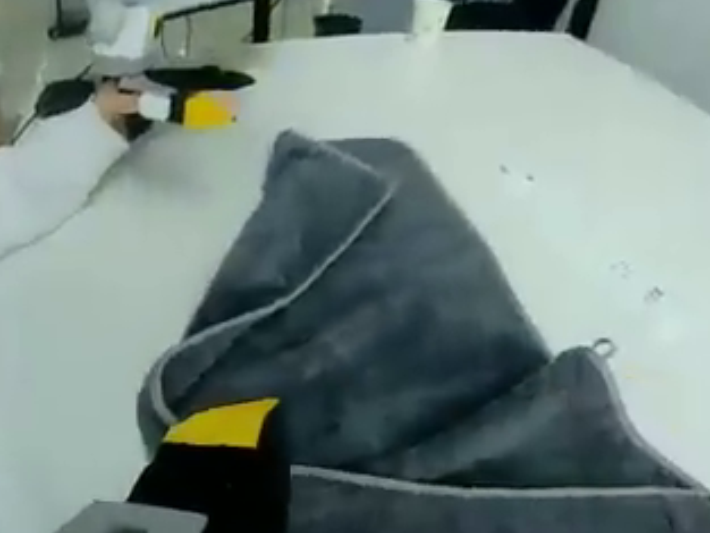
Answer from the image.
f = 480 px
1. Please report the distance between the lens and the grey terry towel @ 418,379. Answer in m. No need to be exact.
About 0.32 meters.
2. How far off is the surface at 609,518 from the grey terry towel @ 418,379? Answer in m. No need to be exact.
About 0.16 meters.
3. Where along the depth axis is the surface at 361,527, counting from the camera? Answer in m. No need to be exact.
About 0.25 meters.
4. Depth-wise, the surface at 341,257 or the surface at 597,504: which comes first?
The surface at 597,504.
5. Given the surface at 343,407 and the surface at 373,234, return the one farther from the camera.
The surface at 373,234.
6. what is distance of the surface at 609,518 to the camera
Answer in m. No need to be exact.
About 0.24 meters.
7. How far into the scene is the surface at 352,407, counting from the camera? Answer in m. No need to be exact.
About 0.31 meters.
